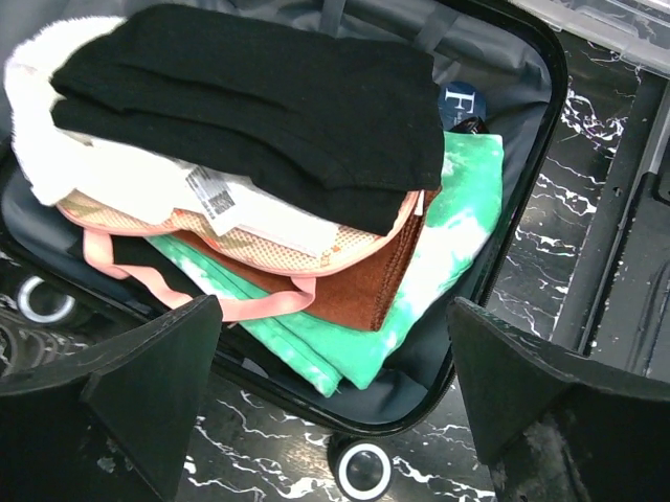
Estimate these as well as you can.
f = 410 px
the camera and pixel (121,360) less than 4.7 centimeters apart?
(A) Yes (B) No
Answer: B
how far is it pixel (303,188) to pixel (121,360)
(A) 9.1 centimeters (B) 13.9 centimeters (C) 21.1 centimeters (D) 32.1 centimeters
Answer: C
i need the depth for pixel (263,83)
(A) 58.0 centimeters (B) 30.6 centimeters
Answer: B
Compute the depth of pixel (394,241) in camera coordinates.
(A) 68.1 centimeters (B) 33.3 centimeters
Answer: B
